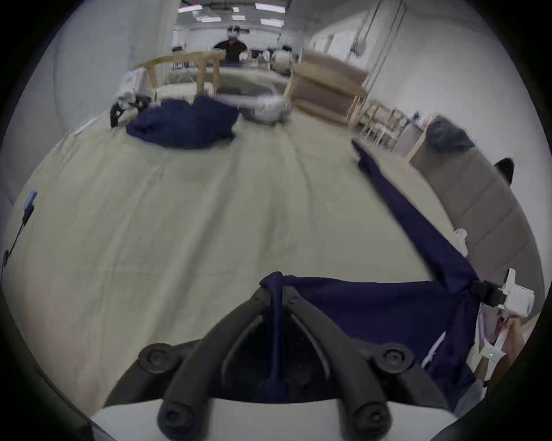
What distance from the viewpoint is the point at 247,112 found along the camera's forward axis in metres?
0.427

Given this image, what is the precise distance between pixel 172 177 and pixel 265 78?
1570 mm

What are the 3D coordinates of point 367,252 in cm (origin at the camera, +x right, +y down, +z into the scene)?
(15.5, 5.4, 24.9)

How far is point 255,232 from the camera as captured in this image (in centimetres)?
21.7

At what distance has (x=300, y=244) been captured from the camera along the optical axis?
0.225m

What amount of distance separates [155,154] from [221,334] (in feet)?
1.149

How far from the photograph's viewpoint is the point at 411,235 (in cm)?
30.8

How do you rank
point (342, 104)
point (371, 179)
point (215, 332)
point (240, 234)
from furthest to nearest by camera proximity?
point (342, 104)
point (371, 179)
point (240, 234)
point (215, 332)

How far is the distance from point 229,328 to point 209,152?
31.9 centimetres

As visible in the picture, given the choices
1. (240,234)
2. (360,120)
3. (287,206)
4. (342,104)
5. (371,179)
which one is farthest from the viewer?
(360,120)

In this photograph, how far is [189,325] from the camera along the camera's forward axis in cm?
13.1

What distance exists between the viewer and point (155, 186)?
0.716 feet

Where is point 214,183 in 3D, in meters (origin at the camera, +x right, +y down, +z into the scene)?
(-0.099, -0.059, 0.249)

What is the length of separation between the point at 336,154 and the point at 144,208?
1.557 feet

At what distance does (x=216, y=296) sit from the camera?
158mm

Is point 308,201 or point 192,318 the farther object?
point 308,201

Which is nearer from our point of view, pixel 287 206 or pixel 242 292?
pixel 242 292

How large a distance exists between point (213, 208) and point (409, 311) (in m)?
0.331

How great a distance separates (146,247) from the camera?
163 mm

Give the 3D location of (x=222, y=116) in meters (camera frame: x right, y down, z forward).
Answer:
(-0.114, -0.222, 0.295)

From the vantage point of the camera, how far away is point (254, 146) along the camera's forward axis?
345 mm

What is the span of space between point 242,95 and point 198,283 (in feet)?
1.705

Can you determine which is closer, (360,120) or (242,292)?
(242,292)
